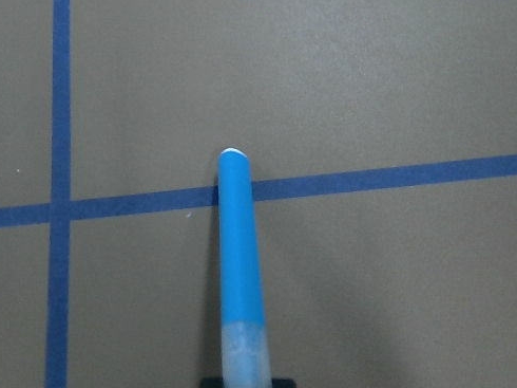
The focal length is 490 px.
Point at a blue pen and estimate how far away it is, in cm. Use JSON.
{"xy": [245, 359], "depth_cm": 15.8}
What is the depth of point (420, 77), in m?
0.25
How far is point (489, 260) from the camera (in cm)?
22.0
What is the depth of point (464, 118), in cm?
24.3
